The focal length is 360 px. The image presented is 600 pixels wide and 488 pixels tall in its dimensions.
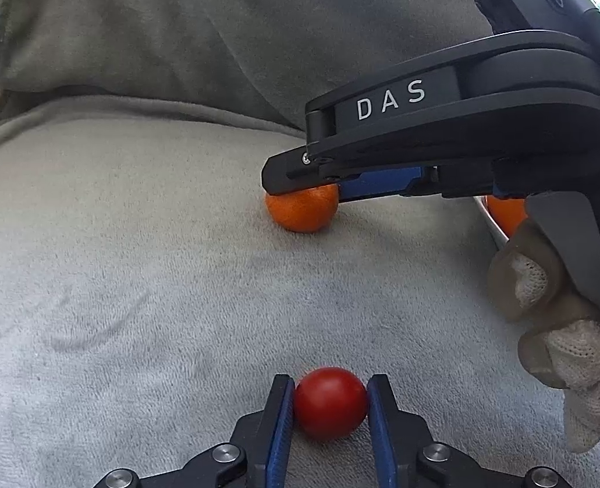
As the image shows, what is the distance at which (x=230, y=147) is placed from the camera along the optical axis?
229 millimetres

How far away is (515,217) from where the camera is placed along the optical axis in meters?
0.19

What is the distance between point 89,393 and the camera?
0.338 feet

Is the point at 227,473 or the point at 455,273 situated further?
the point at 455,273

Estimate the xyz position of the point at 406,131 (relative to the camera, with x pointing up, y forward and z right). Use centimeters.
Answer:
(2.7, 7.9, 2.4)

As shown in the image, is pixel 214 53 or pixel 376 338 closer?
pixel 376 338

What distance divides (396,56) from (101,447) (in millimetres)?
268

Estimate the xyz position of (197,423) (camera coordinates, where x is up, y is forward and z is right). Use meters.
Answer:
(-0.059, 0.106, -0.036)

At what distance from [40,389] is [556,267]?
179 mm

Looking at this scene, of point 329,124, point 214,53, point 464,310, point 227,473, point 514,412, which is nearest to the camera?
point 227,473

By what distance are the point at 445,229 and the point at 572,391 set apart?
144mm

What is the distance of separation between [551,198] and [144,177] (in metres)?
0.20

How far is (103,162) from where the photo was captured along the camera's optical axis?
7.67 inches

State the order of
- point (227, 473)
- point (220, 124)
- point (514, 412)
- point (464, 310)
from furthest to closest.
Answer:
point (220, 124), point (464, 310), point (514, 412), point (227, 473)

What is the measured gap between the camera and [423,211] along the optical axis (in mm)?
225

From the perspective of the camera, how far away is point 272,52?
0.22 metres

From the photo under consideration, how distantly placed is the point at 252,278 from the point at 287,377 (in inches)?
2.15

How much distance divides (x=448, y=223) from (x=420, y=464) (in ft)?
0.60

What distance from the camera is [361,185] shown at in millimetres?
176

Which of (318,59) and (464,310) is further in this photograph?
(318,59)

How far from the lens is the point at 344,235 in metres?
0.19

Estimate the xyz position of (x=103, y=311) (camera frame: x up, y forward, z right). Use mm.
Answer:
(-25, 129, -81)

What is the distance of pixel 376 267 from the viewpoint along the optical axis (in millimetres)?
177
